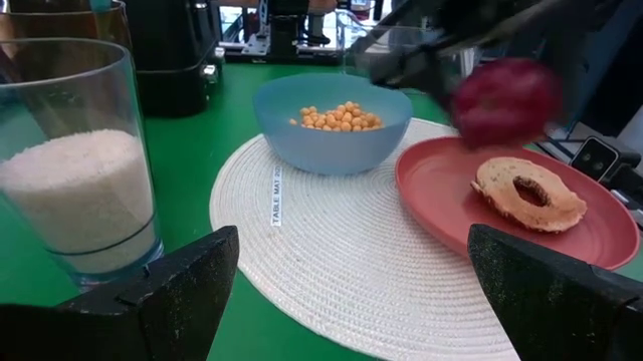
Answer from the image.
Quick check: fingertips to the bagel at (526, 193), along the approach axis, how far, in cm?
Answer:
20.5 cm
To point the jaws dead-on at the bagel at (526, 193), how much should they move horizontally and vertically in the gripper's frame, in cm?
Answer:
right 19.2 cm and down 6.4 cm
